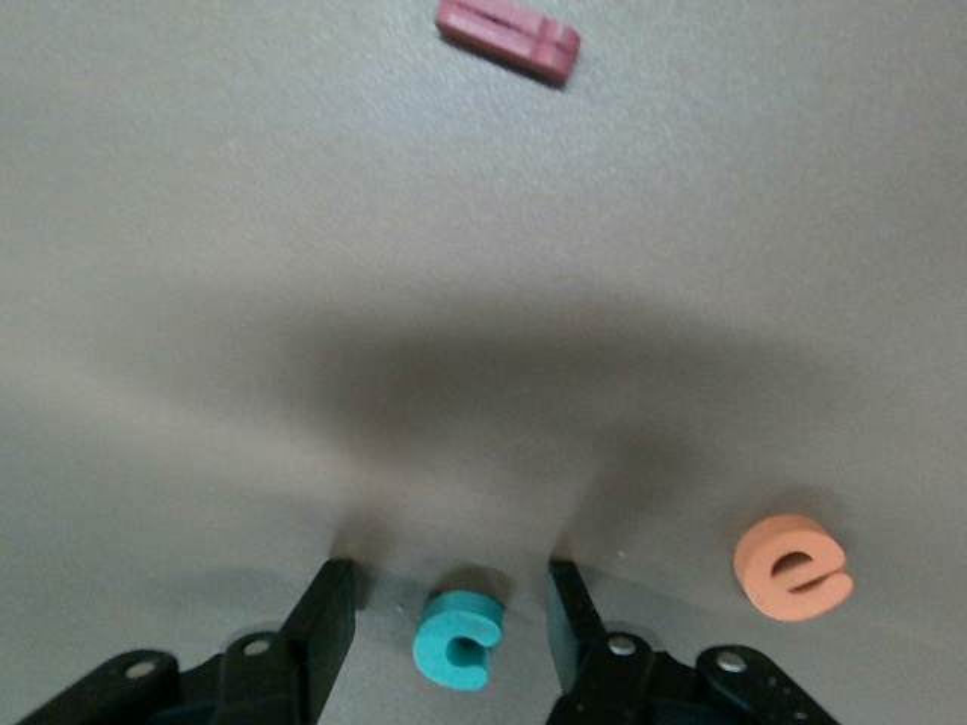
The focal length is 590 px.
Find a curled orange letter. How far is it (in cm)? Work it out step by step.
Location: (790, 562)
Opposite edges: (766, 520), (818, 614)
Size in pixels = √((818 - 766)² + (614 - 520)²) = 107 px
True size ≈ 2.7 cm
Depth = focal length · true size / size in pixels = 590 · 2.7 / 107 = 14.9 cm
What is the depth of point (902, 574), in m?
0.15
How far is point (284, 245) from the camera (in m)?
0.13
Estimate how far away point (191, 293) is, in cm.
13.4
